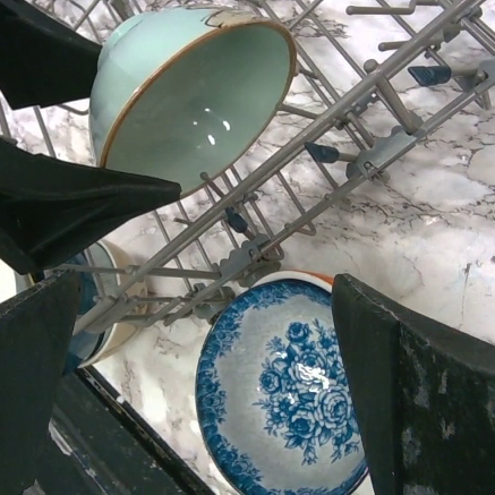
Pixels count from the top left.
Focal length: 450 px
Operator: What depth would a depth sensor at the camera report for the blue-patterned white bowl at column 275, row 412, in cm?
Robot: 28.2 centimeters.
Operator: In which direction and by how much should the end effector translate sideways to align with the blue-patterned white bowl at column 275, row 412, in cm?
Robot: 4.2 centimeters right.
